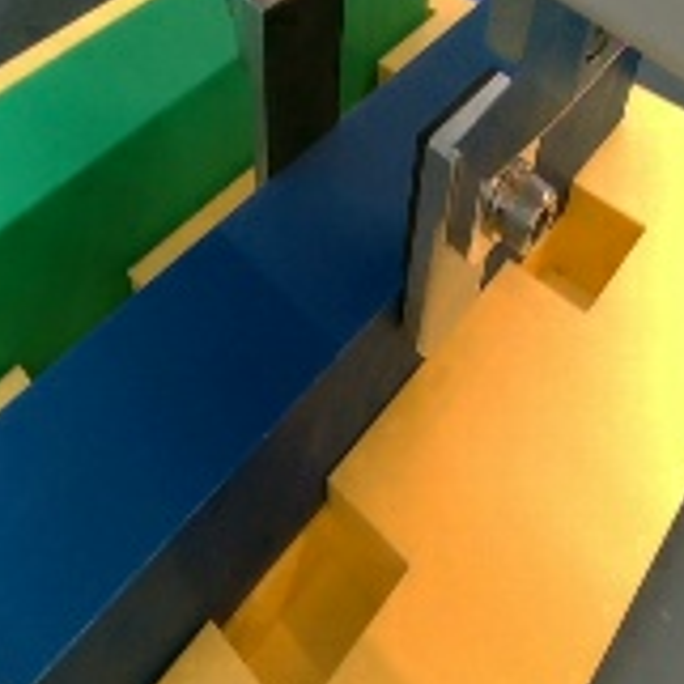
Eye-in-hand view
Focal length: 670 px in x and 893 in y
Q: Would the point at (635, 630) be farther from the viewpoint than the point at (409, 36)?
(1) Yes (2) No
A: 2
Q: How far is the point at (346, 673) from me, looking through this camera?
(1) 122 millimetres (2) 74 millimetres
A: 1
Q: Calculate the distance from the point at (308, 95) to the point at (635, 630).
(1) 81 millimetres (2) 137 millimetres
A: 2
